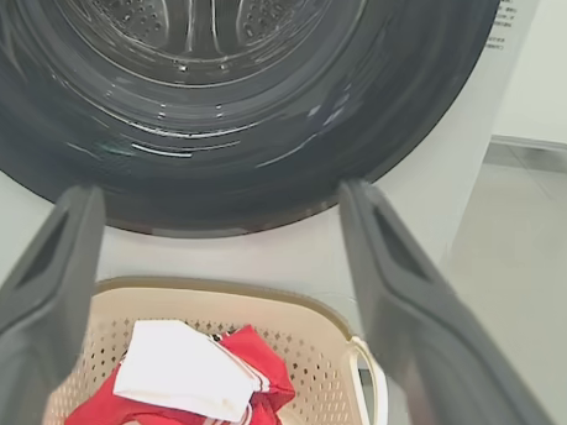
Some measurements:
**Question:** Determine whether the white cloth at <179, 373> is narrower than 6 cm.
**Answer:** no

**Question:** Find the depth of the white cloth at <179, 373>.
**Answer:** That's 53.1 cm.

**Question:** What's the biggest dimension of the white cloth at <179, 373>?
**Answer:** close to 13.2 cm

